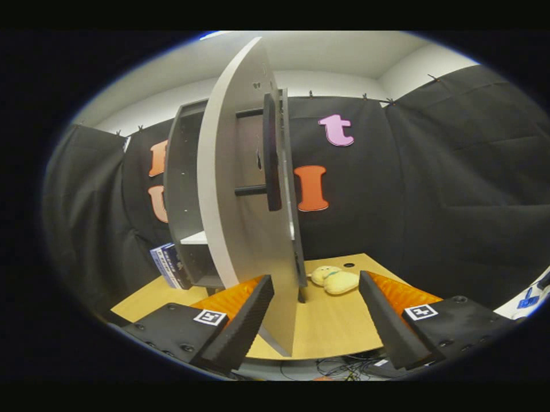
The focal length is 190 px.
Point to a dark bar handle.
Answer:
[270,151]

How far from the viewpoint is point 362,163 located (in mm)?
1062

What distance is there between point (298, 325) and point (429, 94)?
1.559 m

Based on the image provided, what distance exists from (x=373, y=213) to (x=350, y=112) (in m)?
0.821

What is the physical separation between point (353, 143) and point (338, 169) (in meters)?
0.236

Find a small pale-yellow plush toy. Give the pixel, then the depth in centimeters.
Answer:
(334, 280), 60.9 centimeters

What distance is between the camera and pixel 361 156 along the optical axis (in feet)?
3.491

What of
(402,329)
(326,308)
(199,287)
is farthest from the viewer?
(199,287)

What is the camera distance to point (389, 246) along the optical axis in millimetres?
1035

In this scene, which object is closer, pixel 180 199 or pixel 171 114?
pixel 180 199

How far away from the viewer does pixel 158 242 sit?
45.10 inches

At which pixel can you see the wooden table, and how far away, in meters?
[331, 326], 0.405 meters

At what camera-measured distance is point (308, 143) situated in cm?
109.0

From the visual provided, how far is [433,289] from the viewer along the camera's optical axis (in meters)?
0.728

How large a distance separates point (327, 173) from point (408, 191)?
0.556 metres

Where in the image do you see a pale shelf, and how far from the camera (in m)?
(195, 238), 0.598 m

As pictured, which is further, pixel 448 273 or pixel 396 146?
pixel 396 146

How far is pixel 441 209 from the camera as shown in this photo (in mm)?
746

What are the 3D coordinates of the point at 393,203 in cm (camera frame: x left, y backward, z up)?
(-75.0, -102.9, 2.2)

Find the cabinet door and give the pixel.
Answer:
(239, 189)

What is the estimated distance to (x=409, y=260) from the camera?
0.943 meters

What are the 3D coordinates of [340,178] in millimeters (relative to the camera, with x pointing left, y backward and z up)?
(-389, -1079, 194)
